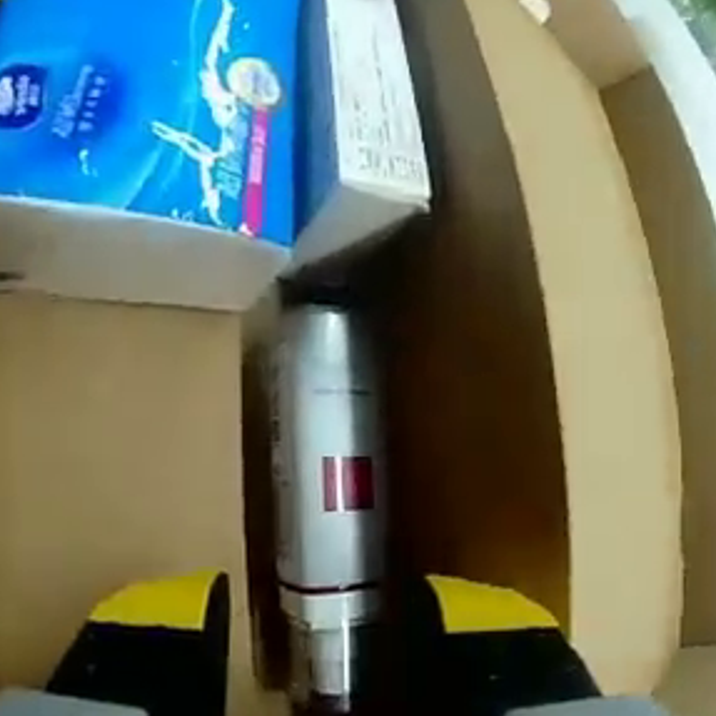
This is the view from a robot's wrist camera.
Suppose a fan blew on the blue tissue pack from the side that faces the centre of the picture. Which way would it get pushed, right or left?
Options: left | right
left
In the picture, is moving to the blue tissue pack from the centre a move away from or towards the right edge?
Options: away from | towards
away from
